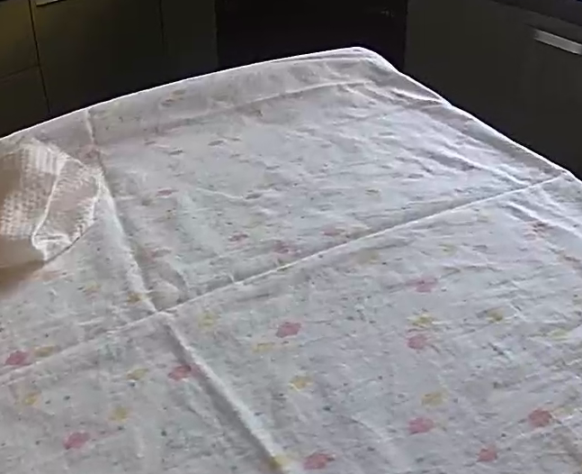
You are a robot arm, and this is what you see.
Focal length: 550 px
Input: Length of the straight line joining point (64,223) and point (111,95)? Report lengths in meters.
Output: 1.39 meters.
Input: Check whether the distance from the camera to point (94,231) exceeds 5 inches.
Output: Yes.
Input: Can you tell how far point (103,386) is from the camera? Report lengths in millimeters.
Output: 207 millimeters.
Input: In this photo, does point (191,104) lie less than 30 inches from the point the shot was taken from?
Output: Yes.
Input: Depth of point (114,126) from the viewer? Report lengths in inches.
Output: 15 inches.
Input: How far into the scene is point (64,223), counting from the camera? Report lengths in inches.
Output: 12 inches.
